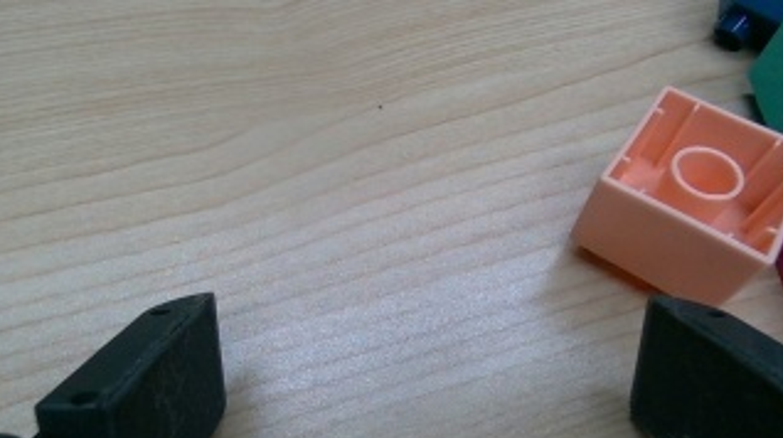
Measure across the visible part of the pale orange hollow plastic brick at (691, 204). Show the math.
Physical size: about 3.6 cm
Edges: (655, 284), (732, 116)
Size in the image = sqrt((732 - 655)^2 + (284 - 116)^2) = 185 px
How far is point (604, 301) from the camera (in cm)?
11.3
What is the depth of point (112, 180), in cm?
12.8
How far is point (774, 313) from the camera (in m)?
0.112
